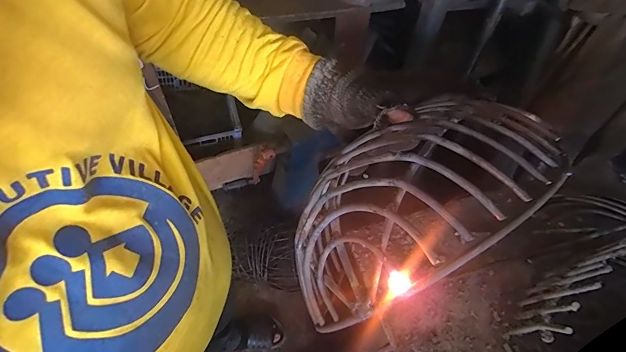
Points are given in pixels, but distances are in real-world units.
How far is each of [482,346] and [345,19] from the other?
0.912 meters

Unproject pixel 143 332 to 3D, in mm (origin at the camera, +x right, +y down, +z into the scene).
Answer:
(-122, 113, 257)

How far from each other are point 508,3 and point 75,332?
113.8cm

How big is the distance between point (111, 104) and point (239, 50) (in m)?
0.170

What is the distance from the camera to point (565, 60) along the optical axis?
91.3 centimetres

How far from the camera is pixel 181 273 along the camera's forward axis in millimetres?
280

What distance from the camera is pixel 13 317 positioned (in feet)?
0.674

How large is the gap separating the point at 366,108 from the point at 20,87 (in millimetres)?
221

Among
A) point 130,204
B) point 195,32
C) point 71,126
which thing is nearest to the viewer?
point 71,126

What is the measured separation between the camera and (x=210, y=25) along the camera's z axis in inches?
13.64

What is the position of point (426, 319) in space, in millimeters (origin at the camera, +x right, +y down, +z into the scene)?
(115, 145, 361)

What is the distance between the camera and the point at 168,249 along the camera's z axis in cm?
27.2

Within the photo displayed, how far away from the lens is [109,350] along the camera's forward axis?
24.5 centimetres

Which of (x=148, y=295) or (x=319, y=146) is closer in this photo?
(x=148, y=295)

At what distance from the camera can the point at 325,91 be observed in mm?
346

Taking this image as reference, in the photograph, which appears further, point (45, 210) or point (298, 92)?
point (298, 92)

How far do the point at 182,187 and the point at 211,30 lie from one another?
15.9 centimetres

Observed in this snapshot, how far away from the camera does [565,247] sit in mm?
419

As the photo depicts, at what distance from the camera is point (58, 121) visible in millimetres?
183

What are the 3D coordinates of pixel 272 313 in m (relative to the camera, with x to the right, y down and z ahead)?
(-0.135, 0.463, 1.200)

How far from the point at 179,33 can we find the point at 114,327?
0.866ft

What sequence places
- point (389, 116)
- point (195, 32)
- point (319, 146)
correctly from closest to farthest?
point (389, 116) < point (195, 32) < point (319, 146)

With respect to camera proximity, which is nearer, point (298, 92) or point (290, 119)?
point (298, 92)
